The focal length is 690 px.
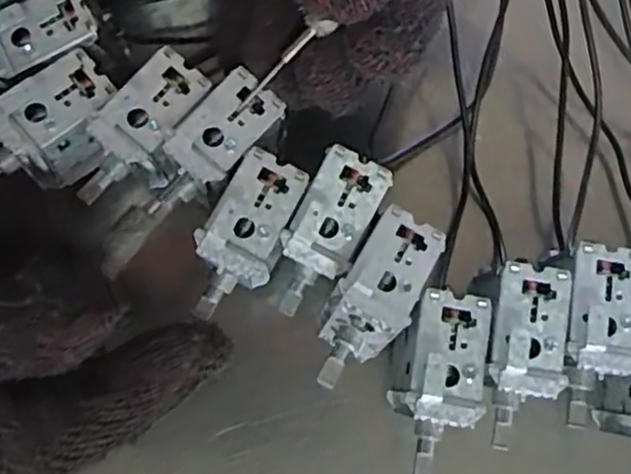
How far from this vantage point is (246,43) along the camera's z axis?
0.23 meters

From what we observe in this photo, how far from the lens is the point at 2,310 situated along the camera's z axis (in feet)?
0.62

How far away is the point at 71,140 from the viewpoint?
0.23m

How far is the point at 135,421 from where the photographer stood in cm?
20.5

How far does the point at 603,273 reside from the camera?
209 millimetres

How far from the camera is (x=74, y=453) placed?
7.69 inches

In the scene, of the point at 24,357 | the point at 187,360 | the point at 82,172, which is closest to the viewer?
the point at 24,357

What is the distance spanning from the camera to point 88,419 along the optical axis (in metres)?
0.20

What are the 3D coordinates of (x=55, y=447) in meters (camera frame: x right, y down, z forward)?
(-0.070, 0.057, 0.192)

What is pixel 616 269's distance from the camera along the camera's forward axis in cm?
20.9

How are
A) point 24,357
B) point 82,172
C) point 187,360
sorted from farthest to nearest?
point 82,172 → point 187,360 → point 24,357

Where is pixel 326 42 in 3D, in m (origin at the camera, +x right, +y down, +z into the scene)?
(0.004, -0.060, 0.213)

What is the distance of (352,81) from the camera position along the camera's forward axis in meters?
0.21

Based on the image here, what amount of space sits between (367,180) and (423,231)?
24mm

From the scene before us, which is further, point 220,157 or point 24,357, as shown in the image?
point 220,157

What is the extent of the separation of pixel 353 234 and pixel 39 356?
3.75 inches

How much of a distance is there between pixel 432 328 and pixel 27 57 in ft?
0.53

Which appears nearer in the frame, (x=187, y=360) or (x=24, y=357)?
(x=24, y=357)

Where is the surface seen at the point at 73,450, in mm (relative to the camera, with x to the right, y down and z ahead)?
(-66, 59, 195)

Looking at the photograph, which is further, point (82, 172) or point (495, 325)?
point (82, 172)

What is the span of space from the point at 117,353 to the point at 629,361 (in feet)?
0.50

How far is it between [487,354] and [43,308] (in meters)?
0.13

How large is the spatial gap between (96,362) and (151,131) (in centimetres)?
7.4
